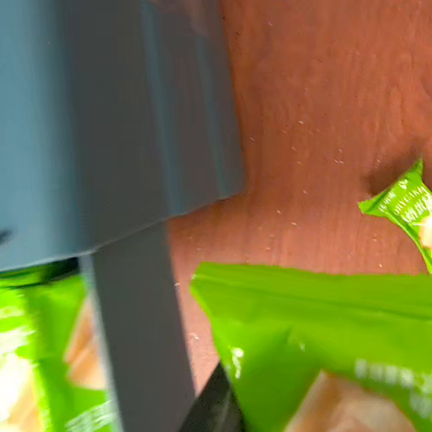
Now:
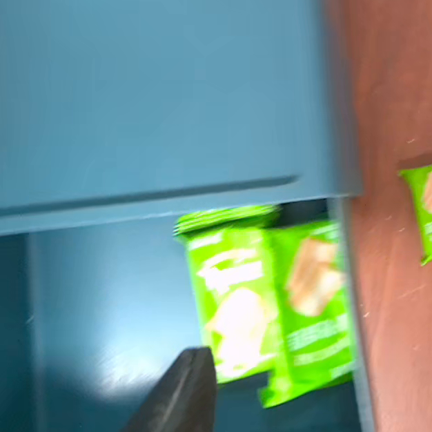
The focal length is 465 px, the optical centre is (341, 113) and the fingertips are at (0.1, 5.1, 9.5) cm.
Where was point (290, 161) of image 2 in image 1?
[1, 211]
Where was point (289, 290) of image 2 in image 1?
[68, 362]
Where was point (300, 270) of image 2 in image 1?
[82, 335]
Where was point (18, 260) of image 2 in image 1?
out of view
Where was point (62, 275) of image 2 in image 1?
out of view
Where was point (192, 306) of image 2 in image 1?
out of view
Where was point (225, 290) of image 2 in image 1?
out of view
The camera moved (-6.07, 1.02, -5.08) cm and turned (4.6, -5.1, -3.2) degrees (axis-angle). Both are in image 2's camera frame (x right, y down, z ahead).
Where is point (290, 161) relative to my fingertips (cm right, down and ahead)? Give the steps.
Same point in image 1: (1, 211)
Lens distortion: small
With the camera's turn undone = (1, 211) rotated by (-4.6, 5.1, 3.2) degrees = (50, 226)
Parallax in x = 50 − 290 = -240 px
Pixels from centre = 50 − 341 = -291 px
Depth = (focal length × move right − pixels from centre × move ahead) / parallax = (465 × (-6.07) − (-291) × (-5.08)) / (-240) = (-2822.55 − 1478.28) / (-240) = -4300.83 / (-240) = 17.9 cm
Right of the camera ≈ -2.0 cm
Down from the camera ≈ 1.7 cm
From the fingertips = (right, down, depth) − fingertips = (-2.0, 1.7, 17.9) − (0.1, 5.1, 9.5) = (-2.1, -3.4, 8.4) cm
Between the fingers? no
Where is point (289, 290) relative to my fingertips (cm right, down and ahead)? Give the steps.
Same point in image 1: (68, 362)
Lens distortion: small
With the camera's turn undone = (68, 362) rotated by (-4.6, 5.1, 3.2) degrees = (96, 384)
Parallax in x = 96 − 289 = -193 px
Pixels from centre = 96 − 341 = -245 px
Depth = (focal length × move right − pixels from centre × move ahead) / parallax = (465 × (-6.07) − (-245) × (-5.08)) / (-193) = (-2822.55 − 1244.6) / (-193) = -4067.15 / (-193) = 21.1 cm
Right of the camera ≈ -2.4 cm
Down from the camera ≈ 7.5 cm
From the fingertips = (right, down, depth) − fingertips = (-2.4, 7.5, 21.1) − (0.1, 5.1, 9.5) = (-2.5, 2.4, 11.6) cm
Between the fingers? no
